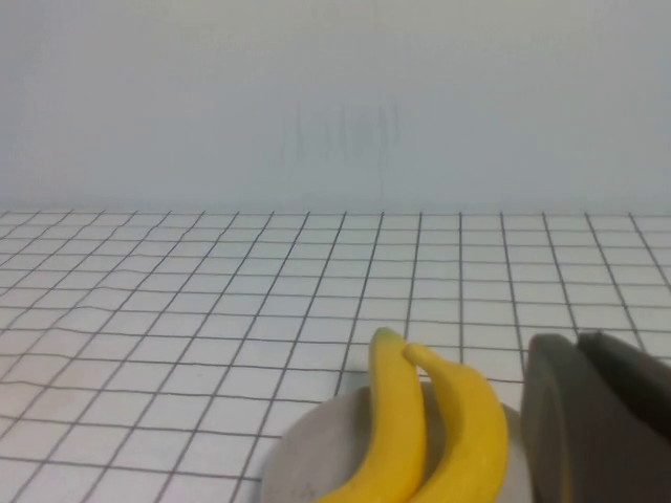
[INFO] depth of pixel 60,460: 46 centimeters
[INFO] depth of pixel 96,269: 75 centimeters
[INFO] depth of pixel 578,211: 78 centimeters
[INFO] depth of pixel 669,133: 72 centimeters
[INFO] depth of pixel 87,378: 55 centimeters
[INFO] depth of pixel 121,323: 63 centimeters
